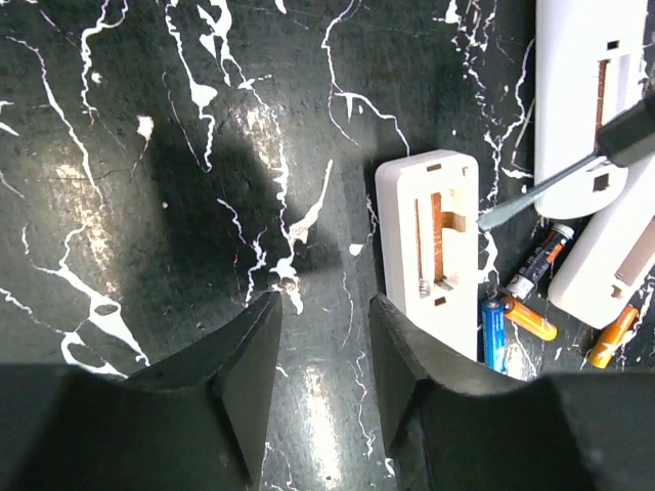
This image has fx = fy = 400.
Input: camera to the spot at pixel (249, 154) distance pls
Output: Approximately 0.141 meters.
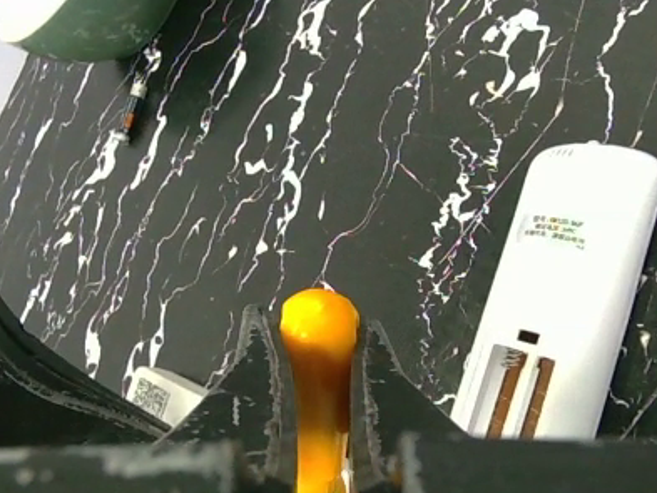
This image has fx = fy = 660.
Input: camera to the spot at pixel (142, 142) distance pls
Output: Approximately 0.437 meters.
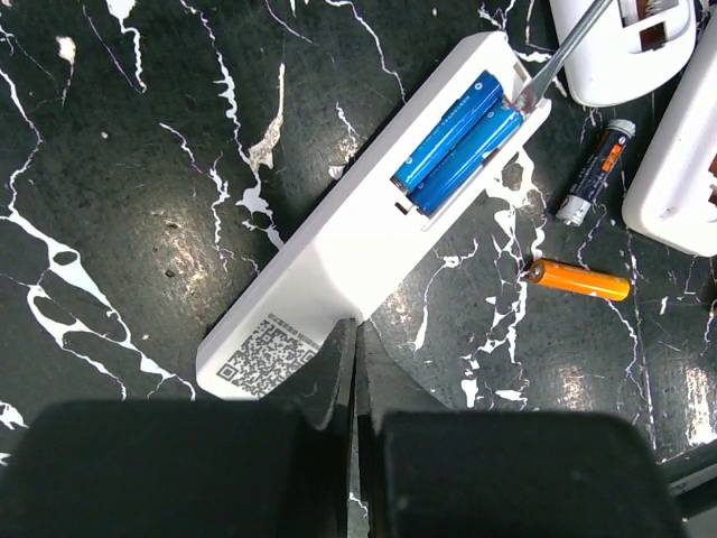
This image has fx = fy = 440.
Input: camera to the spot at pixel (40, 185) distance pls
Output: Approximately 0.140 meters.
